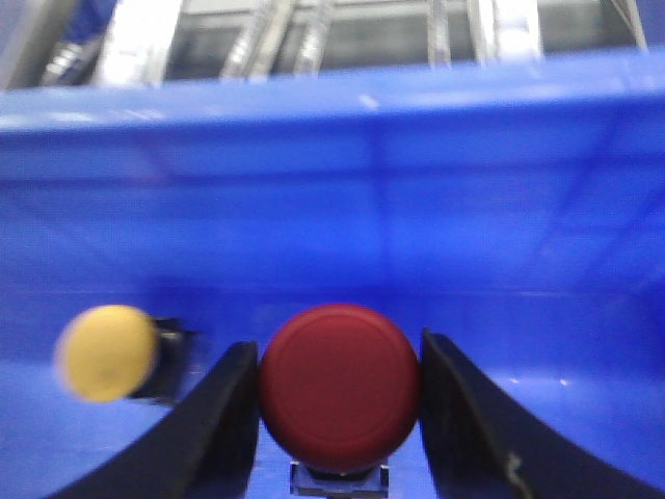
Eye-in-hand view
The physical width of the red button comes out to 29 millimeters.
The distance between the lens and the red button is 100 millimeters.
